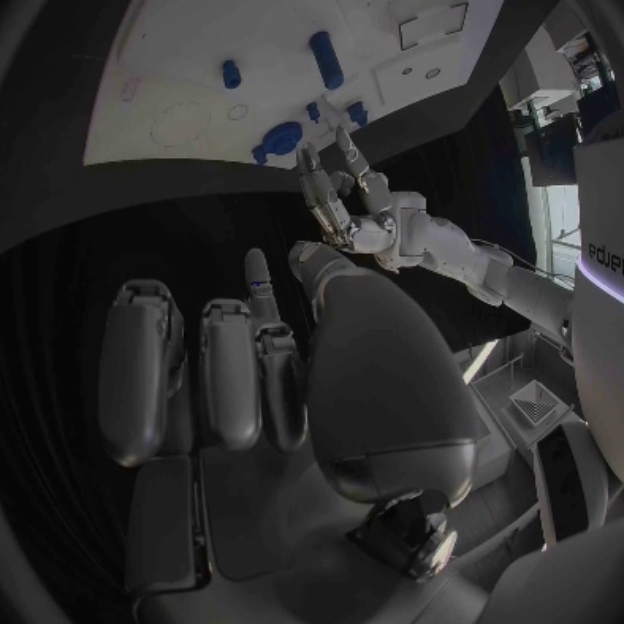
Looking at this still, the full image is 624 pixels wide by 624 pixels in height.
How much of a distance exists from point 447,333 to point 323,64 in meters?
1.617

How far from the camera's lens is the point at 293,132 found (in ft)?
0.822

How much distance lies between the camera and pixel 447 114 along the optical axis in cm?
36.5

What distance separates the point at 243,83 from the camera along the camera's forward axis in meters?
0.134

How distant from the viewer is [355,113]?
0.239m

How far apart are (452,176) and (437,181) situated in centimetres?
11.2

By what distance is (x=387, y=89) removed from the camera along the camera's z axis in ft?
0.716

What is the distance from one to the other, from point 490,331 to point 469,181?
91.0cm

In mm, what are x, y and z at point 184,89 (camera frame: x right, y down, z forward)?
(-104, -144, 115)

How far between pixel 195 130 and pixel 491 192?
5.049ft

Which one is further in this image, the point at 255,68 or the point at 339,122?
the point at 339,122

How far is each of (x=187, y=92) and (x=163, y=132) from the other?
4.8cm

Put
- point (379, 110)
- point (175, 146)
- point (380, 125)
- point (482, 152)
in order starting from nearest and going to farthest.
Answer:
point (175, 146) < point (379, 110) < point (380, 125) < point (482, 152)

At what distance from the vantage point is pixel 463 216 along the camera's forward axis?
1061 mm

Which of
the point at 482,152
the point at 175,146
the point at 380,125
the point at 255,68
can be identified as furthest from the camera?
the point at 482,152

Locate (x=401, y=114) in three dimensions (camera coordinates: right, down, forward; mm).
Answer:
(179, -308, 325)

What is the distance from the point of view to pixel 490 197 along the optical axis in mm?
973

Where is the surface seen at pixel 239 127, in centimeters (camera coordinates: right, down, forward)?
(-8.6, -17.5, 20.5)

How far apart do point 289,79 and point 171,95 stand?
0.360 ft

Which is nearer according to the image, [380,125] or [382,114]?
[382,114]

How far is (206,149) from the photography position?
215 millimetres

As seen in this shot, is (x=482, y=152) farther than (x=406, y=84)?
Yes

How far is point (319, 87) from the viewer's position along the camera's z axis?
7.40 inches
